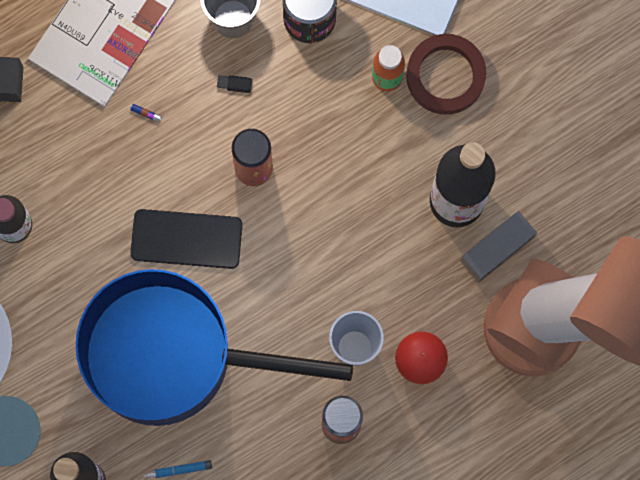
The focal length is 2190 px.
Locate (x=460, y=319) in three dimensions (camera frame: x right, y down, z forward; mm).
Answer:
(192, 109, 3001)

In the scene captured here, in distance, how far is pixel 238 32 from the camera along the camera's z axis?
302.5 centimetres

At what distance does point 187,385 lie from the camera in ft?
9.775

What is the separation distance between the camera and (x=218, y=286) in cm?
300.7

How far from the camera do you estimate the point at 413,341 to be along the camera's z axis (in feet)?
9.630

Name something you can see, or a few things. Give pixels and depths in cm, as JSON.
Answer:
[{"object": "bottle", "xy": [388, 68], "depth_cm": 295.8}, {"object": "phone", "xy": [186, 238], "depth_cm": 301.1}]

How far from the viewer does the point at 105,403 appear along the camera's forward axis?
9.394 feet

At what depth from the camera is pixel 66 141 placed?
9.980 ft

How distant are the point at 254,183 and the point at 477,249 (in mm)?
319

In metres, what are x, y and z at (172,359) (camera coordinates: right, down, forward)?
(-0.201, 0.163, 2.985)

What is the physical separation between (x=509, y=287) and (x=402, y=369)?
186mm

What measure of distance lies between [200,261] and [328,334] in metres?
0.202

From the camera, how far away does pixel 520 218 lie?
9.797 ft

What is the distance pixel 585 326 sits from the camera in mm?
2470

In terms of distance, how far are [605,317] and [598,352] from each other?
0.572m
